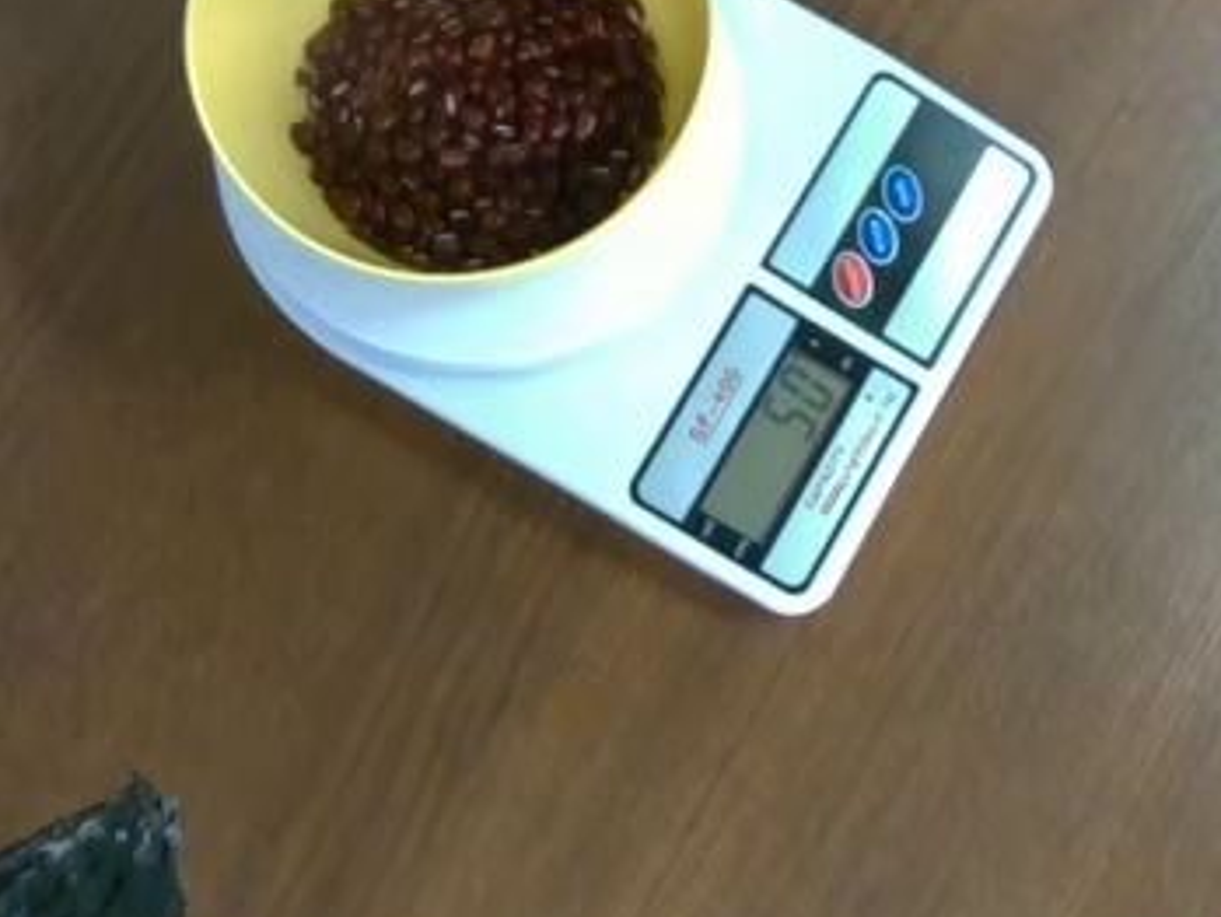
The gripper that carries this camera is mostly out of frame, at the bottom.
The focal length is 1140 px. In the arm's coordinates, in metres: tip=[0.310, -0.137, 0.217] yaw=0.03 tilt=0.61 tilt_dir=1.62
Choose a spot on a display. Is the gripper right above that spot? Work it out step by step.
Display: at (802, 400)
Where the gripper would land: (728, 715)
Gap right in the picture ≈ 0.020 m
Gap up in the picture ≈ 0.086 m
Picture right, in the arm's axes = (cos(yaw), sin(yaw)) = (cos(0.03), sin(0.03)) = (1.000, 0.030)
Picture up, in the arm's axes = (-sin(yaw), cos(yaw)) = (-0.030, 1.000)
Move = gap right × picture right + gap up × picture up = 0.020 × (1.000, 0.030) + 0.086 × (-0.030, 1.000) = (0.017, 0.087) m
Target = tip + move = (0.310, -0.137) + (0.017, 0.087) = (0.327, -0.050) m
Distance to move = √(0.017² + 0.087²) = 0.089 m
Lined up (within 0.02 m)? 0.089 ≥ 0.02, so no
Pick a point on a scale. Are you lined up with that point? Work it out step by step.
Scale: at (708, 379)
Where the gripper would land: (728, 715)
Gap right in the picture ≈ -0.006 m
Gap up in the picture ≈ 0.091 m
Picture right, in the arm's axes = (cos(yaw), sin(yaw)) = (cos(0.03), sin(0.03)) = (1.000, 0.030)
Picture up, in the arm's axes = (-sin(yaw), cos(yaw)) = (-0.030, 1.000)
Move = gap right × picture right + gap up × picture up = -0.006 × (1.000, 0.030) + 0.091 × (-0.030, 1.000) = (-0.009, 0.091) m
Target = tip + move = (0.310, -0.137) + (-0.009, 0.091) = (0.301, -0.046) m
Distance to move = √((-0.009)² + 0.091²) = 0.091 m
Lined up (within 0.02 m)? 0.091 ≥ 0.02, so no
